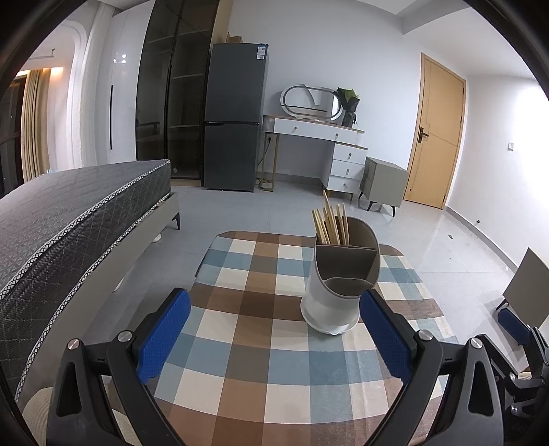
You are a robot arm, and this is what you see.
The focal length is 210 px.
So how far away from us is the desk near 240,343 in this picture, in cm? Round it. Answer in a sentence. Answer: The desk near 240,343 appears at a camera distance of 30 centimeters.
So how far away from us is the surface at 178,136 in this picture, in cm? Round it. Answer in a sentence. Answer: The surface at 178,136 appears at a camera distance of 172 centimeters.
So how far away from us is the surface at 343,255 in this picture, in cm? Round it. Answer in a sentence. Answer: The surface at 343,255 appears at a camera distance of 32 centimeters.
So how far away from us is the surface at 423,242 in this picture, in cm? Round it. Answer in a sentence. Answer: The surface at 423,242 appears at a camera distance of 145 centimeters.
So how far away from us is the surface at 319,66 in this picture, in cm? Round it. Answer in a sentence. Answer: The surface at 319,66 appears at a camera distance of 169 centimeters.
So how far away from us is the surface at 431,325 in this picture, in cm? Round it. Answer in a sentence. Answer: The surface at 431,325 appears at a camera distance of 34 centimeters.
